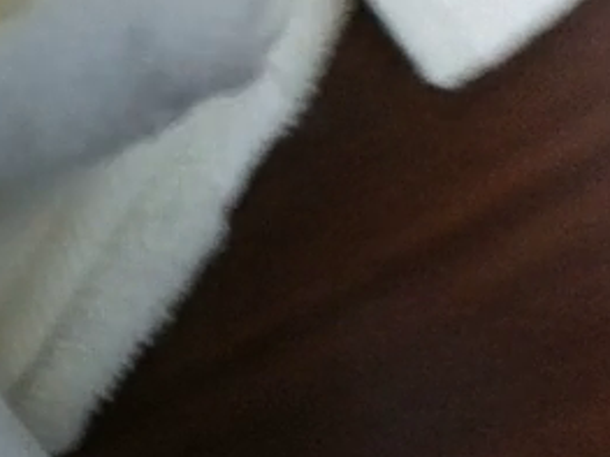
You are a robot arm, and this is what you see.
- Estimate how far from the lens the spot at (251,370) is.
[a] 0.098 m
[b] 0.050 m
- a
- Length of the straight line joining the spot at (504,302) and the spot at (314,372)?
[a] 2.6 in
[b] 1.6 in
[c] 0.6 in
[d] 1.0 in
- d
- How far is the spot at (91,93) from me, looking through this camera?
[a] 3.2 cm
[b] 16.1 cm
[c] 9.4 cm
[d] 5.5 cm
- c
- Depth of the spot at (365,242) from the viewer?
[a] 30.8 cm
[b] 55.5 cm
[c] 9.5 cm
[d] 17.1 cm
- c
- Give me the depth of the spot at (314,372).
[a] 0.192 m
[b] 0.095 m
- b
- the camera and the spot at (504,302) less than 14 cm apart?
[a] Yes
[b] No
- a
